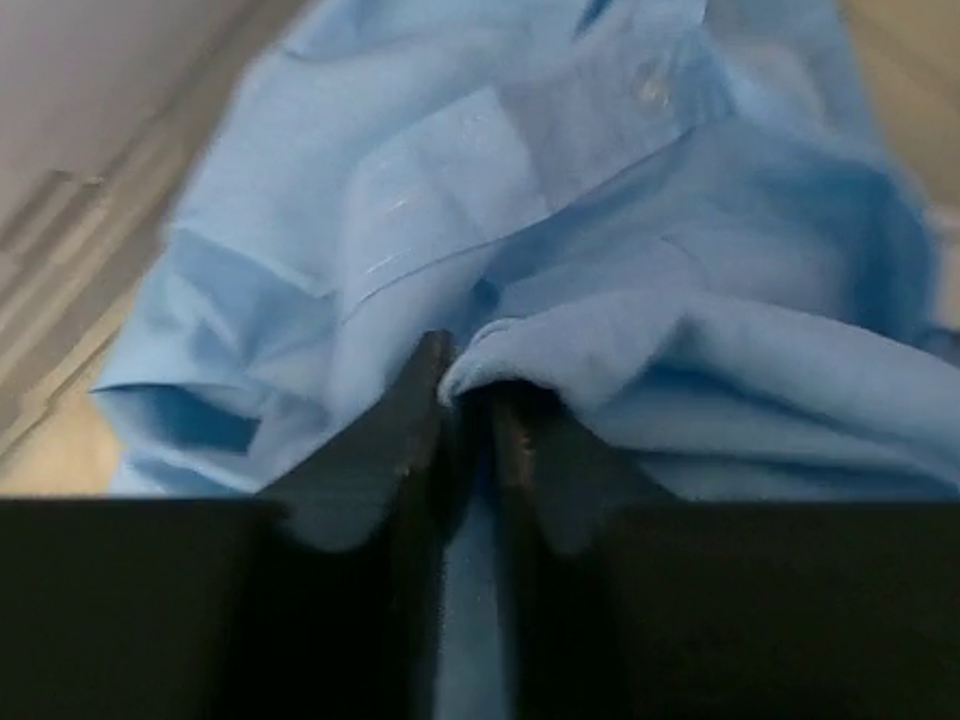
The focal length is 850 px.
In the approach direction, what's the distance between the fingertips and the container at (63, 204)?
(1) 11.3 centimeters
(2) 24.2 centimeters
1
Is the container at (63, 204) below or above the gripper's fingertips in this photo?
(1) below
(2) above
2
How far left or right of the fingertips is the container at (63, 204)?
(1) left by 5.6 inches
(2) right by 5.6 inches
1
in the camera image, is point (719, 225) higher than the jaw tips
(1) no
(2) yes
2
